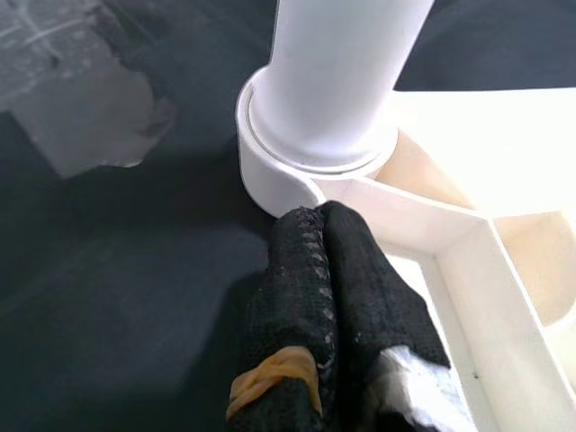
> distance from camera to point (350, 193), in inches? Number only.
6.4
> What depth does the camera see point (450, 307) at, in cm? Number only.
19.1
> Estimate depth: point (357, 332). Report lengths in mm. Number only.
58
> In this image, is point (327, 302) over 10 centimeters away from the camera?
No
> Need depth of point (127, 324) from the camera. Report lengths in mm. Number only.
144
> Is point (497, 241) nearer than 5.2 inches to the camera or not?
No
